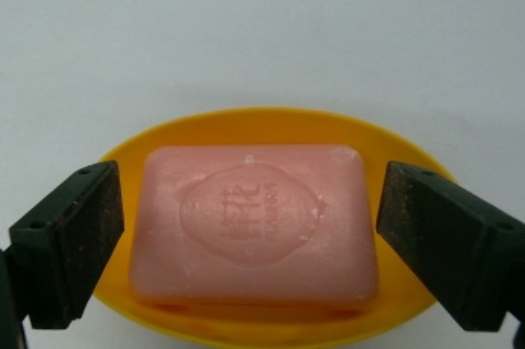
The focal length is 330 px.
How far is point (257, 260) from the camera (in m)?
0.099
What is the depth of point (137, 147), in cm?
12.1
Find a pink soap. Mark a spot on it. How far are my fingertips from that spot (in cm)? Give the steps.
Where the fingertips would meet: pixel (248, 185), depth ≈ 11.2 cm
Pink soap: pixel (252, 232), depth ≈ 10.1 cm
Ahead = object depth − fingertip depth = 10.1 − 11.2 = -1.1 cm
Right of the fingertips ≈ 0.0 cm
Down from the fingertips ≈ 1.4 cm
Total distance = √(ahead² + right² + down²) = √((-1.1)² + 0.0² + 1.4²) = 1.8 cm
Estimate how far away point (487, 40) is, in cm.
17.9
